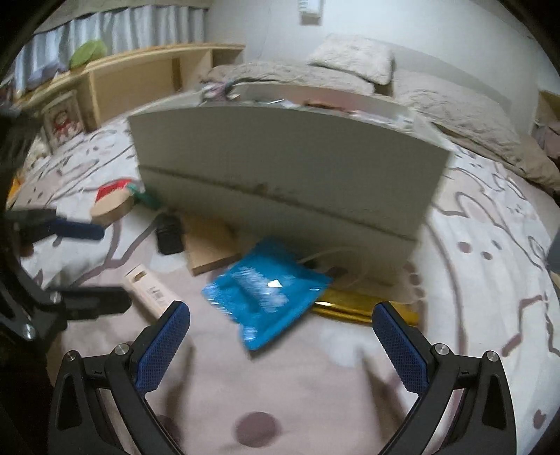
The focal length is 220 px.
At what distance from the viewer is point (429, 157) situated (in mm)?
91

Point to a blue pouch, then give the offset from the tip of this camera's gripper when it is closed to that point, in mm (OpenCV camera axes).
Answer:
(266, 291), offset (-11, -5, 4)

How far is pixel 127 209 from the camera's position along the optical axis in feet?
0.700

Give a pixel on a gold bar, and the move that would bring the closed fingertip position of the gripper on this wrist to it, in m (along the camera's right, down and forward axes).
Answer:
[364, 305], offset (0.056, 0.008, 0.009)

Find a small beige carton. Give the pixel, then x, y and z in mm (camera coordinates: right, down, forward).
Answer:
[151,291], at (-87, 33, 122)

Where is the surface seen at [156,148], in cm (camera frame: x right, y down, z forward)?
(-12.8, -9.4, 17.9)

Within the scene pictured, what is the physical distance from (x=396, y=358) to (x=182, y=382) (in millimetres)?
116

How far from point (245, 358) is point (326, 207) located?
0.111m

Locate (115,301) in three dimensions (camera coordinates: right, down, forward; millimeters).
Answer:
(-92, 33, 89)

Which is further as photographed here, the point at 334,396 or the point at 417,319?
the point at 417,319

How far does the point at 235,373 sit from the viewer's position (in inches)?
4.17

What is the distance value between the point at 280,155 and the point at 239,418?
16.0 cm

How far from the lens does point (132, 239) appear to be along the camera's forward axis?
0.606 feet

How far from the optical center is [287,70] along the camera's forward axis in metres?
0.718

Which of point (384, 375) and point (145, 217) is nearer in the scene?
point (384, 375)

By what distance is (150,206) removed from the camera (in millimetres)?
223

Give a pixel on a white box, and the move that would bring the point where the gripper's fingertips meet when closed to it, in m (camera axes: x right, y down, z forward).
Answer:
(287,168), offset (0.002, -0.084, 0.009)

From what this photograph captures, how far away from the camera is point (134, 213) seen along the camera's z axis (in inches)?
8.47

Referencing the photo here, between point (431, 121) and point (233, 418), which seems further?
point (431, 121)

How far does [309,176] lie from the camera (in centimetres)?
13.5

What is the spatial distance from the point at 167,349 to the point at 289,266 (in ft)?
0.314
